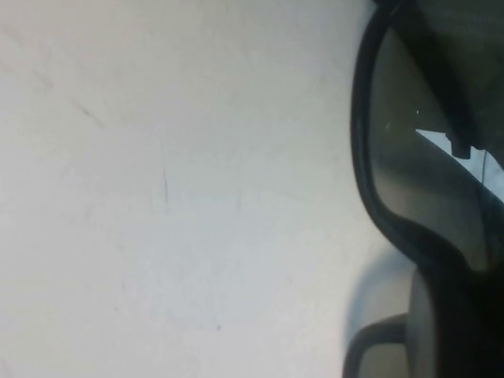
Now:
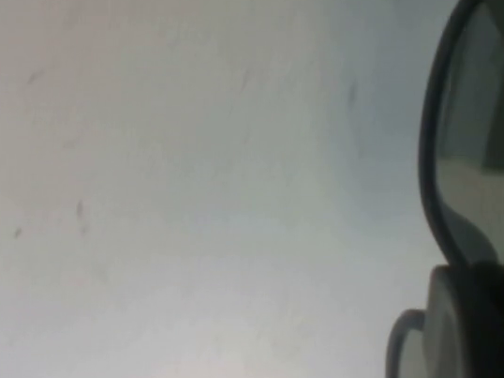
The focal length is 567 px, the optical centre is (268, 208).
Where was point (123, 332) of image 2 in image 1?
[285, 86]
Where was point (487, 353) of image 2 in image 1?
on the gripper
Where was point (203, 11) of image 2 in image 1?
out of view
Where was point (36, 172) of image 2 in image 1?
out of view
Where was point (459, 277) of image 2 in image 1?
on the gripper
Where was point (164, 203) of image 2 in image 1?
out of view
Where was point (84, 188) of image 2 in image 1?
out of view
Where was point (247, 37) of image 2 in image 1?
out of view
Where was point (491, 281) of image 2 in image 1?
on the gripper
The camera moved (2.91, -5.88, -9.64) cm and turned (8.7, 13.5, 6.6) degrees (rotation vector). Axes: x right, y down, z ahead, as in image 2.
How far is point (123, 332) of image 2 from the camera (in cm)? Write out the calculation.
In image 1: (285, 86)
Lens distortion: small
With the camera's turn undone = (285, 86) rotated by (-8.7, -13.5, -6.6) degrees = (141, 179)
Parallax in y = 179 - 332 = -153 px
Pixels from centre = 179 - 208 = -29 px
Depth = (focal length * move down - pixels from centre * move ahead) / parallax = (567 * (-5.88) - (-29) * (-9.64)) / (-153) = (-3333.96 - 279.56) / (-153) = -3613.52 / (-153) = 23.6 cm
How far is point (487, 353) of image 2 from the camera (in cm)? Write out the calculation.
In image 1: it moves with the camera, so can't triangulate
Depth: about 8.6 cm
